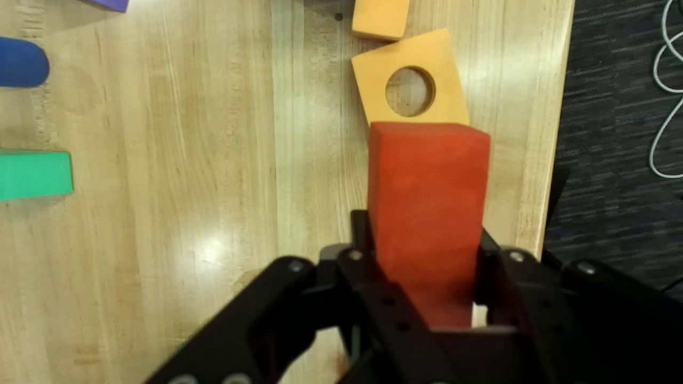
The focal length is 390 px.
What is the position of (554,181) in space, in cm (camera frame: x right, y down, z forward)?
(71.5, -3.5, 131.7)

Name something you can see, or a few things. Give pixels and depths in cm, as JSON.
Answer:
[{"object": "yellow block", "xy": [447, 88], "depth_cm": 29.6}, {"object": "blue cylinder", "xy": [21, 62], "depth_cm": 30.2}, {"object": "long red block", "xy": [429, 176], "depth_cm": 13.1}, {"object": "table", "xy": [213, 134], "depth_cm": 33.4}, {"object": "green block", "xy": [34, 174], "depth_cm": 33.0}]

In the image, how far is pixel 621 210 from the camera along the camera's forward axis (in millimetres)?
1352

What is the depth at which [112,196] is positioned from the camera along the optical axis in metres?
0.354

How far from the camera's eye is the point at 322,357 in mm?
382

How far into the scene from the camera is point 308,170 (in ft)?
1.109

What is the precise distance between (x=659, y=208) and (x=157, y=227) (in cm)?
159.2

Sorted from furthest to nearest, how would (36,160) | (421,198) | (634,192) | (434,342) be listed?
(634,192), (36,160), (421,198), (434,342)

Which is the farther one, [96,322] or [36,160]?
[96,322]

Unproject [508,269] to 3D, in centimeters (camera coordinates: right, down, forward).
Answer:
(5.0, 2.3, 11.8)

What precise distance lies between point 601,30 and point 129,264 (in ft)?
4.804

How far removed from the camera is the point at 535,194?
0.337 m

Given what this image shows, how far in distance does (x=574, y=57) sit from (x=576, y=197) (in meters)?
0.468

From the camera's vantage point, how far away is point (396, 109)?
324 millimetres

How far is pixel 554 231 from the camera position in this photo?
139.7cm

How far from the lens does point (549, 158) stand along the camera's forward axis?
0.330 metres

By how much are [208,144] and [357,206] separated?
0.140 m

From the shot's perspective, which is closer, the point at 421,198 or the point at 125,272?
the point at 421,198
